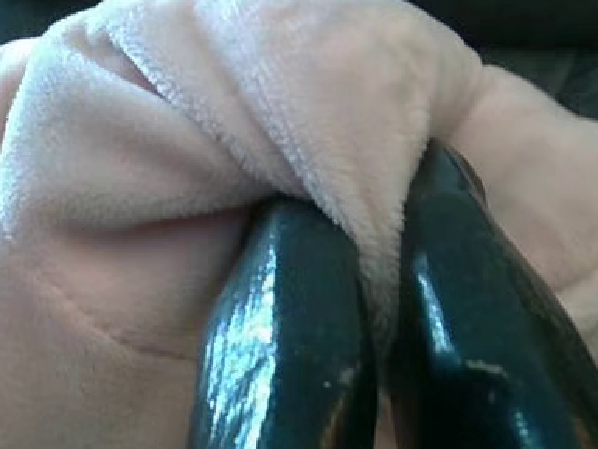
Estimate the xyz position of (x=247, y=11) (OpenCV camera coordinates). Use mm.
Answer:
(-7, -29, 82)

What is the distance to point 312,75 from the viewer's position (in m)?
0.075

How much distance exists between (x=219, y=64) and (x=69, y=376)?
1.75 inches

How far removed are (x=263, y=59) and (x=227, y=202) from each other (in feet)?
0.060

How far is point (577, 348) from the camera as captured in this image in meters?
0.064

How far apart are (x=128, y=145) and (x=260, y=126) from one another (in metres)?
0.019

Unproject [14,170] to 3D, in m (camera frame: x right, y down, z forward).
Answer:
(-0.039, -0.008, 0.082)

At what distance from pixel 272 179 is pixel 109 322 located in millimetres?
29

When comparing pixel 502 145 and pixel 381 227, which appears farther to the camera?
pixel 502 145

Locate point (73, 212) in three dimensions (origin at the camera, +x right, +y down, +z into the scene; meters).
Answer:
(-0.030, -0.002, 0.079)

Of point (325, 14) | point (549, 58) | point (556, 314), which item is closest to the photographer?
point (556, 314)

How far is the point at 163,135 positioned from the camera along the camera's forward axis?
0.255ft

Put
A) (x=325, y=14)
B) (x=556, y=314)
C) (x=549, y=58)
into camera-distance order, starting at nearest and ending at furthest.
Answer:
1. (x=556, y=314)
2. (x=325, y=14)
3. (x=549, y=58)

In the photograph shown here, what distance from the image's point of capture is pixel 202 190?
0.255 ft

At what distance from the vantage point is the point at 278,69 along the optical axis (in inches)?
2.95

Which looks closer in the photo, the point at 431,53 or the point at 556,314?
the point at 556,314

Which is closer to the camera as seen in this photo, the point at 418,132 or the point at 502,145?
the point at 418,132

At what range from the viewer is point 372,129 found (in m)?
0.072

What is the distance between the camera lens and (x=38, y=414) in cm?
7.8

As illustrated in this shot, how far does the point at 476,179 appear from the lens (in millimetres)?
84

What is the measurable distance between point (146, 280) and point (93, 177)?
15 millimetres

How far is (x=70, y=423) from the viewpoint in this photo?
79 millimetres
